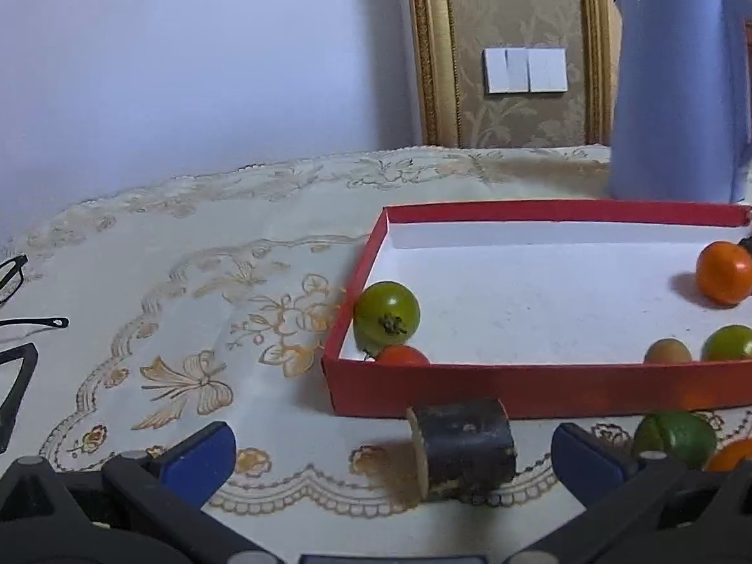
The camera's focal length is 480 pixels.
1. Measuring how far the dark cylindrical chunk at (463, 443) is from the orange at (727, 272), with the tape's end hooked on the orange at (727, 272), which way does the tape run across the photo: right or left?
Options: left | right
left
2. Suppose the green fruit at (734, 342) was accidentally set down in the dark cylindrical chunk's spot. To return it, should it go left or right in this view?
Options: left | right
right
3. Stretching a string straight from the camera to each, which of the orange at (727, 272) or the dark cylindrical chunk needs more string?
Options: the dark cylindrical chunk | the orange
the orange
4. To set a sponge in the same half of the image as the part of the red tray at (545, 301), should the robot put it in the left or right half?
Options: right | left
right
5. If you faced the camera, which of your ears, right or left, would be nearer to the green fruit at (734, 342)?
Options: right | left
left
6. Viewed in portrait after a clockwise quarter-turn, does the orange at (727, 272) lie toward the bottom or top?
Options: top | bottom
bottom
